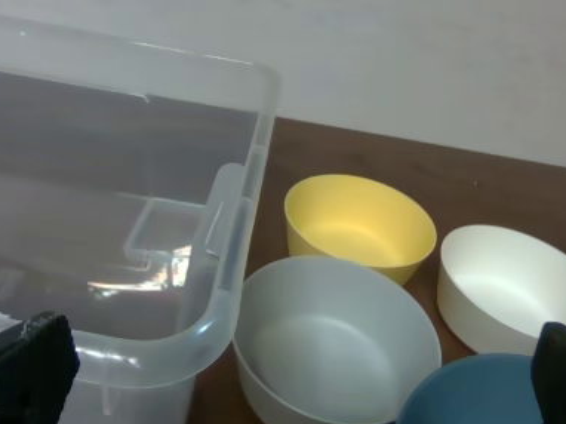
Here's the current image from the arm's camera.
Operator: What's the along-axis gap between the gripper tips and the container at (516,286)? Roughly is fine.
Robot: 244 millimeters
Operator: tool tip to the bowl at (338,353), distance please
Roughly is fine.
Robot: 223 millimeters
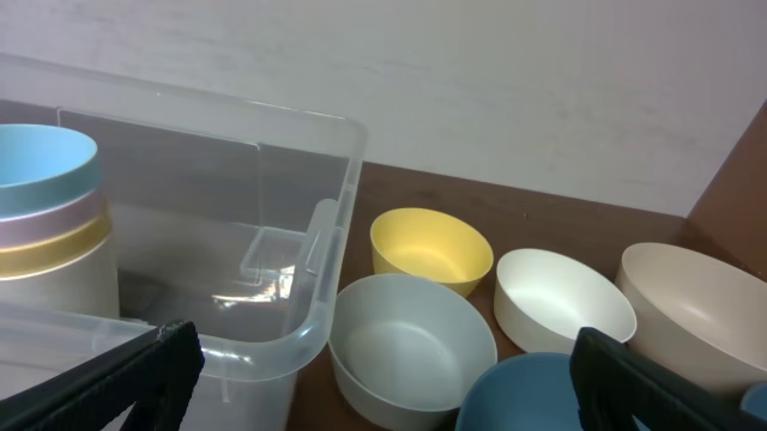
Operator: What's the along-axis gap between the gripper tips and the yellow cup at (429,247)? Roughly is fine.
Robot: 297 millimeters
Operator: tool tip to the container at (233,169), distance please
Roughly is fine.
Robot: 310 millimeters
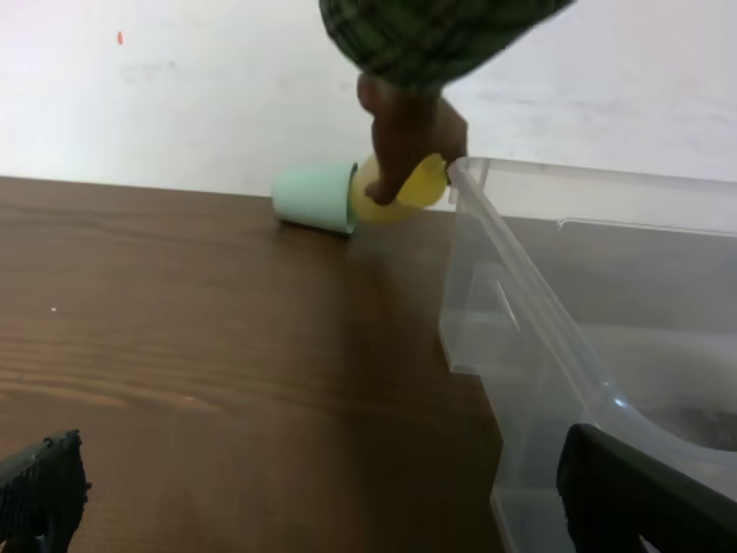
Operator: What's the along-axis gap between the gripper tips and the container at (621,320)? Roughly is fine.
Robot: 290 millimeters
